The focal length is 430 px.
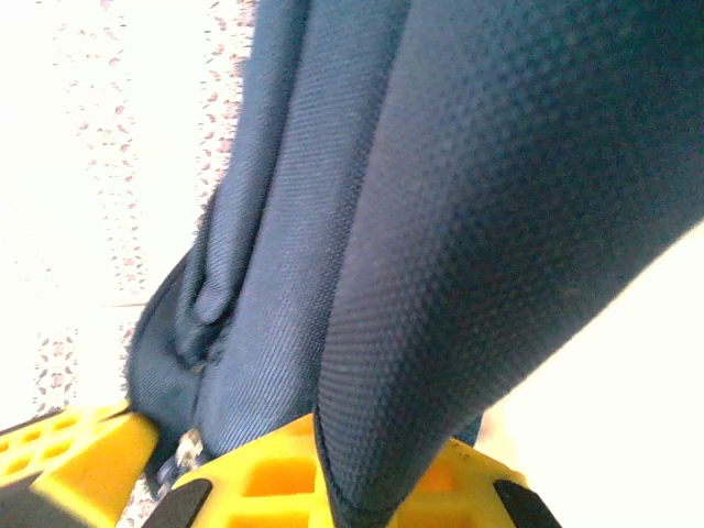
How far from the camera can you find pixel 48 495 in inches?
5.46

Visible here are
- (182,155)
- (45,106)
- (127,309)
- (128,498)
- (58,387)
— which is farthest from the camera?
(127,309)

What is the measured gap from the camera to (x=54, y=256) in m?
0.668

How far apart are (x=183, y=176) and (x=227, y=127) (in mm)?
107

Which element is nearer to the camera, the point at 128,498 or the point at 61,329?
the point at 128,498

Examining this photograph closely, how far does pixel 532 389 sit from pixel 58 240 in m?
0.683

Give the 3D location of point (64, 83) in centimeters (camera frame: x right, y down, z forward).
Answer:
(-28.1, -18.1, 41.8)

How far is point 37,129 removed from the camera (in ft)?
1.496

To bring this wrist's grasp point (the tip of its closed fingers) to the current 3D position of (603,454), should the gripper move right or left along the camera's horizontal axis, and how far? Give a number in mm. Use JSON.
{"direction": "right", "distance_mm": 97}

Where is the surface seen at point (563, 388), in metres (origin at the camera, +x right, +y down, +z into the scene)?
(0.090, 0.051, 0.182)

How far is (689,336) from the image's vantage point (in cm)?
13.7

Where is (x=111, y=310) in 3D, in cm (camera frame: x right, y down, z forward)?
(-47.5, 8.3, 84.8)

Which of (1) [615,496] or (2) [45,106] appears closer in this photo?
(1) [615,496]

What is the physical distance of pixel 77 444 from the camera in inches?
6.02

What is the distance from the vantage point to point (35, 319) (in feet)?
2.606

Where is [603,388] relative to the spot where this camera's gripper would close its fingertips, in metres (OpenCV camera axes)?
(0.096, 0.011, 0.072)

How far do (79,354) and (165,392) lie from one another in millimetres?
781

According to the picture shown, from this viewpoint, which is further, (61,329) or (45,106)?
(61,329)

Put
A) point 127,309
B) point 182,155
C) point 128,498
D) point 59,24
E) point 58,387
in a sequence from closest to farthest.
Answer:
1. point 128,498
2. point 59,24
3. point 182,155
4. point 58,387
5. point 127,309

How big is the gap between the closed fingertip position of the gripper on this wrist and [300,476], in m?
0.023

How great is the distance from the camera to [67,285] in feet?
2.474

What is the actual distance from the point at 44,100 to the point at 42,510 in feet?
1.428

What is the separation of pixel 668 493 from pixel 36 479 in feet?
0.690

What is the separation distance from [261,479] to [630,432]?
0.487 ft

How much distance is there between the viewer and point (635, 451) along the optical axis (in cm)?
15.5

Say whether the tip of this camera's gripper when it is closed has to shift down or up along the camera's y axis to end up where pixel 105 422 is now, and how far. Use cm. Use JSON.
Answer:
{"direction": "down", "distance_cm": 2.4}

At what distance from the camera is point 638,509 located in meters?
0.156
